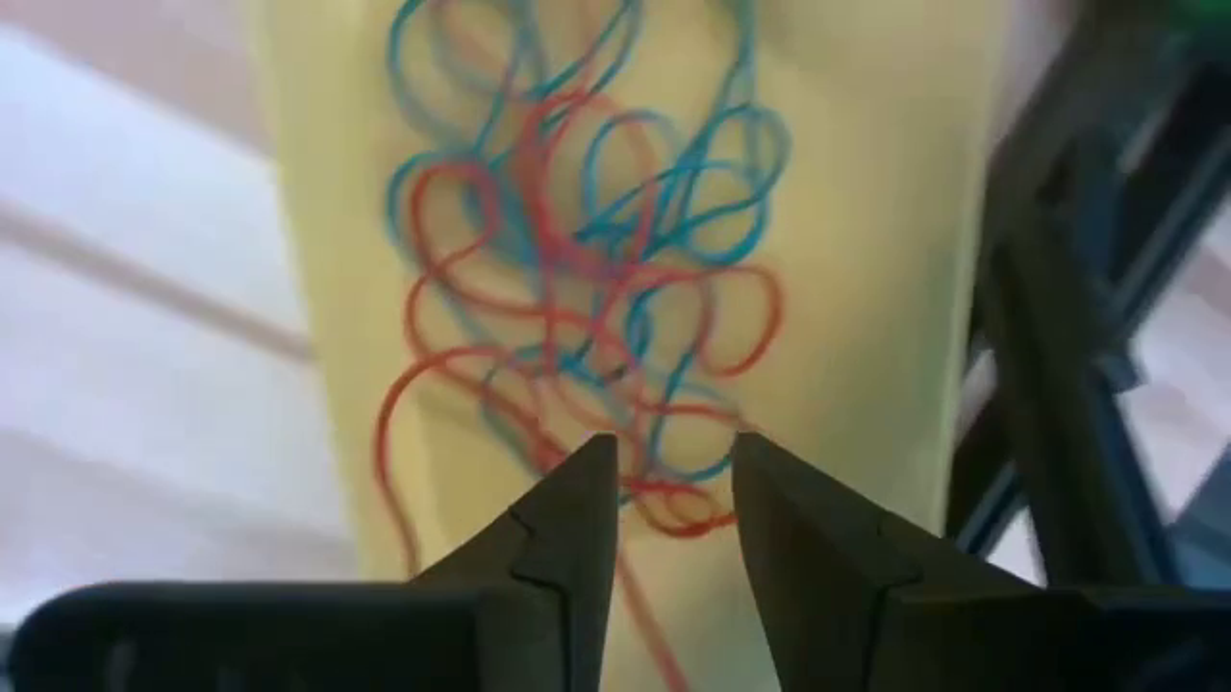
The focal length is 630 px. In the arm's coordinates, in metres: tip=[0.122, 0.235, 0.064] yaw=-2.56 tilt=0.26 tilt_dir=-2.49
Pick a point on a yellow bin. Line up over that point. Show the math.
Yellow bin: pixel (874, 68)
Spot straight below the gripper: (585, 324)
Gap right in the image ≈ 0.089 m
Gap up in the image ≈ 0.071 m
Image right, in the arm's axes = (cos(yaw), sin(yaw)) = (cos(-2.56), sin(-2.56)) = (-0.836, -0.549)
Image up, in the arm's axes = (-sin(yaw), cos(yaw)) = (0.549, -0.836)
Move = gap right · image right + gap up · image up = 0.089 · (-0.836, -0.549) + 0.071 · (0.549, -0.836) = (-0.035, -0.108) m
New position = tip + move = (0.122, 0.235) + (-0.035, -0.108) = (0.087, 0.127) m
Length of the move = √((-0.035)² + (-0.108)²) = 0.114 m
Lined up already (within 0.02 m)? 0.114 ≥ 0.02, so no
